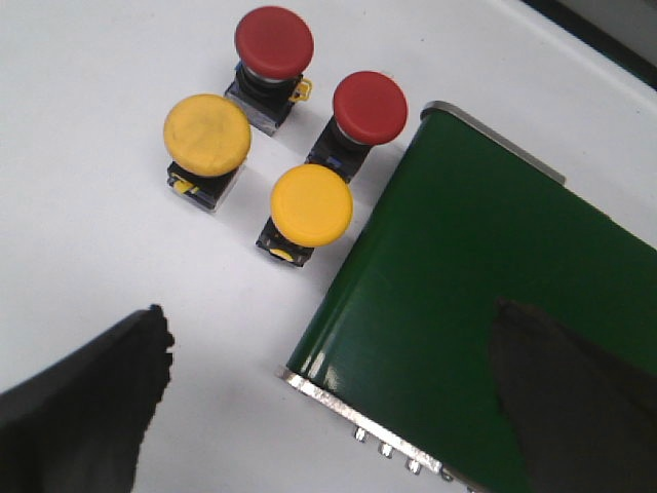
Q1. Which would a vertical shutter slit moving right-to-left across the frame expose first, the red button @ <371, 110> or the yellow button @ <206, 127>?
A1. the red button

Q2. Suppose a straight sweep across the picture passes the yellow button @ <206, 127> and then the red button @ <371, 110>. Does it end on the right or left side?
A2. right

